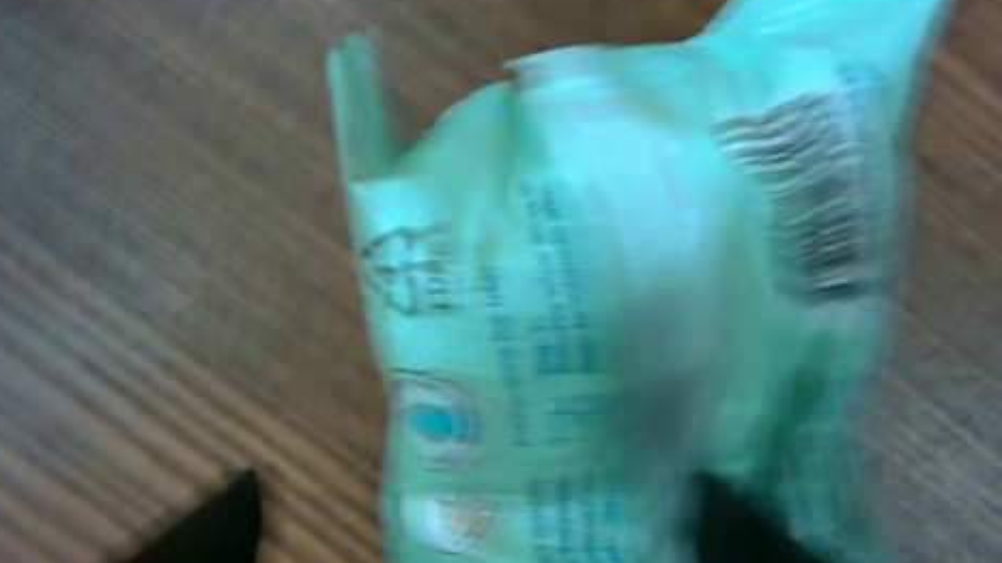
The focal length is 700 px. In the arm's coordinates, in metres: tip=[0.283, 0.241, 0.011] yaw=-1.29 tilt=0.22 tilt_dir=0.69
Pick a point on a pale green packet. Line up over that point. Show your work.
Pale green packet: pixel (626, 231)
Where the gripper would land: (478, 504)
Gap right in the picture ≈ 0.018 m
Gap up in the picture ≈ 0.040 m
Picture right, in the arm's axes = (cos(yaw), sin(yaw)) = (cos(-1.29), sin(-1.29)) = (0.277, -0.961)
Picture up, in the arm's axes = (-sin(yaw), cos(yaw)) = (0.961, 0.277)
Move = gap right × picture right + gap up × picture up = 0.018 × (0.277, -0.961) + 0.040 × (0.961, 0.277) = (0.043, -0.006) m
Goal = tip + move = (0.283, 0.241) + (0.043, -0.006) = (0.326, 0.235) m
Length of the move = √(0.043² + (-0.006)²) = 0.043 m
Lined up before moving (within 0.02 m)? 0.043 ≥ 0.02, so no
